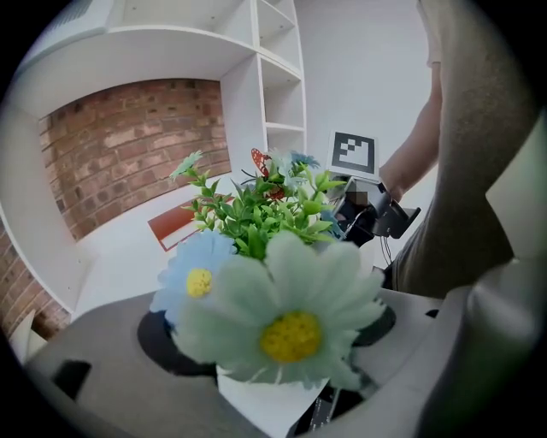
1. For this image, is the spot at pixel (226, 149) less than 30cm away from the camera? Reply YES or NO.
NO.
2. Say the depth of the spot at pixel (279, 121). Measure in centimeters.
58.6
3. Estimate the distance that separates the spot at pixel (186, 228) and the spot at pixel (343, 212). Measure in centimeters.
33.9
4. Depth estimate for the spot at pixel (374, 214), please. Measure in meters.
0.129
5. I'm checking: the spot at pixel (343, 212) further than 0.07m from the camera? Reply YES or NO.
YES.
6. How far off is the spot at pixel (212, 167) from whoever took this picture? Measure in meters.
0.574
